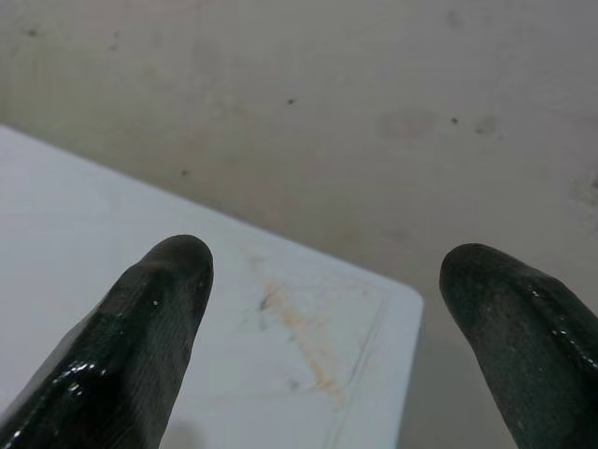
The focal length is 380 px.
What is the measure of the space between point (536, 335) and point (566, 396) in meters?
0.01

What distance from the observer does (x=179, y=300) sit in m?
0.08

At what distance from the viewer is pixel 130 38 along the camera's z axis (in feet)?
2.63

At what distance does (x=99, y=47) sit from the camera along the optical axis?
821 millimetres

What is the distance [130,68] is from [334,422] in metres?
0.84

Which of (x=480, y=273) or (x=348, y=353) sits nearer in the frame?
(x=480, y=273)

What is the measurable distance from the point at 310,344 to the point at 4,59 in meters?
1.03

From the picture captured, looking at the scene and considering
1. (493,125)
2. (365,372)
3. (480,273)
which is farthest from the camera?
(493,125)

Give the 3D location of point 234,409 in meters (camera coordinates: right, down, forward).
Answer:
(-0.037, 0.102, 0.207)

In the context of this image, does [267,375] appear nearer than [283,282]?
Yes

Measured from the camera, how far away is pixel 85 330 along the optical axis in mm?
60

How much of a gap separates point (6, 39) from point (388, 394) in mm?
1094

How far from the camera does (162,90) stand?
80.5cm

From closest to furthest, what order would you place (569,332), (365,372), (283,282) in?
(569,332)
(365,372)
(283,282)

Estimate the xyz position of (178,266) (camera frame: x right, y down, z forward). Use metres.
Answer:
(-0.027, 0.009, 0.082)

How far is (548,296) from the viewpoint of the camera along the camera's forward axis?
0.07m

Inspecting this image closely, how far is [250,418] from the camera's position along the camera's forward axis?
0.20 meters

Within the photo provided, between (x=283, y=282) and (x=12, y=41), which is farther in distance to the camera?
(x=12, y=41)

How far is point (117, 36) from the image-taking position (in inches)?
31.81

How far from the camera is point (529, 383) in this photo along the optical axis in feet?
0.23

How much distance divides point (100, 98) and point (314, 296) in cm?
77.1

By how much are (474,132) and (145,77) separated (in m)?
0.67

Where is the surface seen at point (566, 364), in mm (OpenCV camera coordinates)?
(43, 23, 61)
